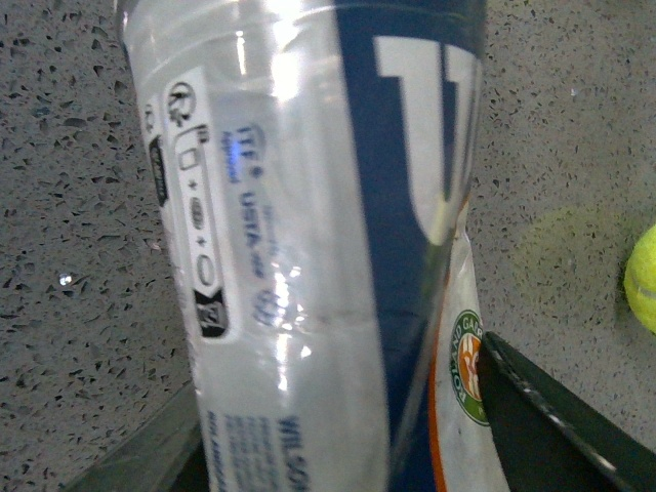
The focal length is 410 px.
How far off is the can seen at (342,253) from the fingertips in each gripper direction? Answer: 6 mm left, 39 mm up, 23 mm back
